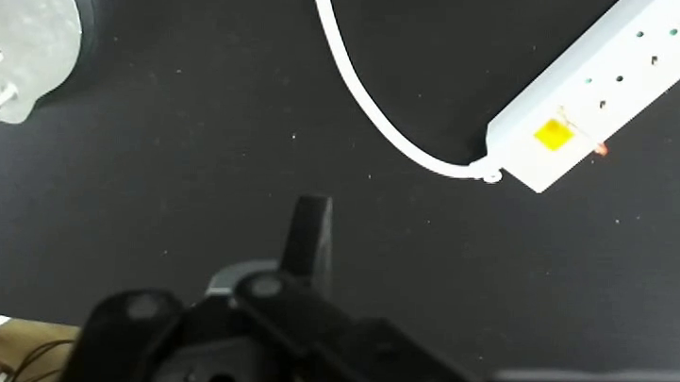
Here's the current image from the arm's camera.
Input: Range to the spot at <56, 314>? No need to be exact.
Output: Approximately 28 inches.
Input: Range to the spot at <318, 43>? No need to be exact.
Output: Approximately 19 inches.
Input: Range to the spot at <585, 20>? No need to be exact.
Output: Approximately 17 inches.
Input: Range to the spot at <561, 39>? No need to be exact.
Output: Approximately 17 inches.
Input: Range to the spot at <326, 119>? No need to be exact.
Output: Approximately 20 inches.
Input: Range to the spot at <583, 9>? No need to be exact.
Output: Approximately 17 inches.
